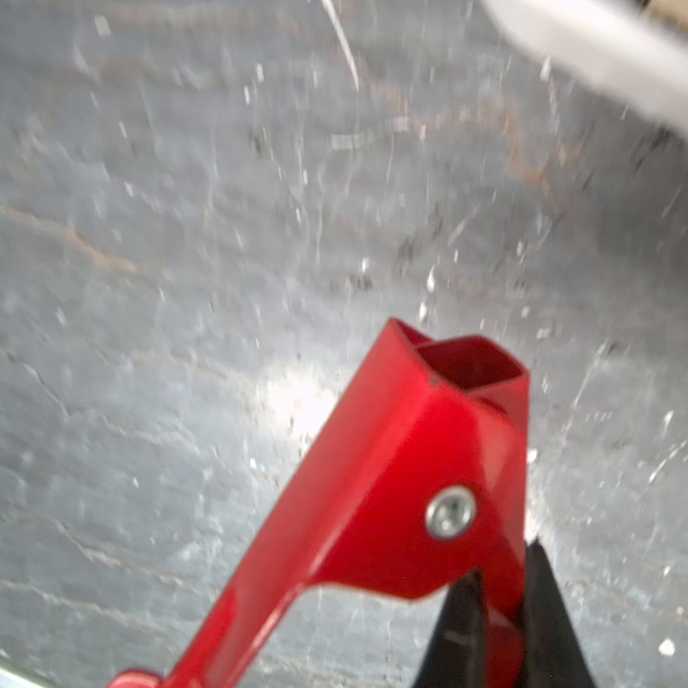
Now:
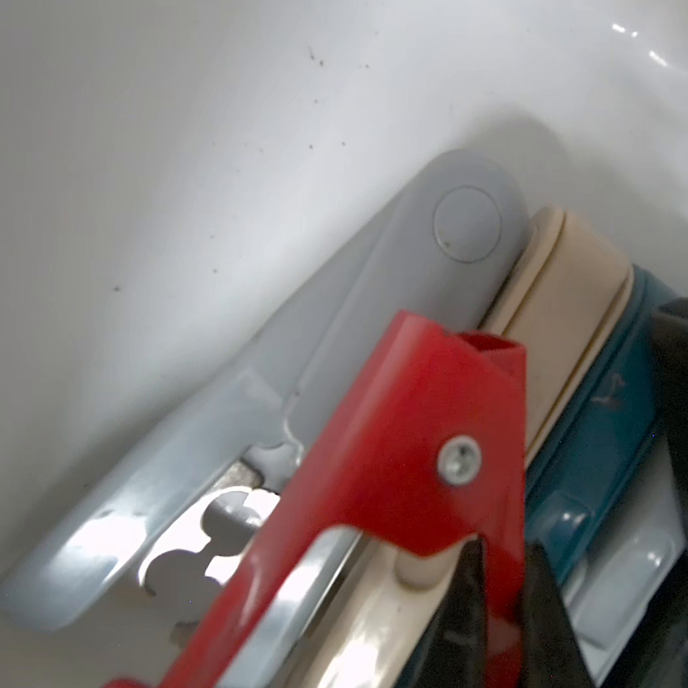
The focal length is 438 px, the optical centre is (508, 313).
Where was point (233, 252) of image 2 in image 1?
out of view
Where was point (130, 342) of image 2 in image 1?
out of view
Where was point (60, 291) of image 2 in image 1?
out of view
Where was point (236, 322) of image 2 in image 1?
out of view
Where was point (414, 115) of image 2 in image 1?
out of view
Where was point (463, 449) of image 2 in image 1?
moved
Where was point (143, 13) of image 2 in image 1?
out of view
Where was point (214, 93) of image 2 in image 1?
out of view
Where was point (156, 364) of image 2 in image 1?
out of view
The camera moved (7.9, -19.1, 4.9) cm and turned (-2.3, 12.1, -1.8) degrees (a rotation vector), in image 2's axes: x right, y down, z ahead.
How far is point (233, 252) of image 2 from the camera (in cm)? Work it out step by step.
Same point in image 1: out of view, so can't triangulate
Depth by eye ≈ 10.6 cm
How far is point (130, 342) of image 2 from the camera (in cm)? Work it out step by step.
Same point in image 1: out of view, so can't triangulate
Depth by eye ≈ 10.5 cm
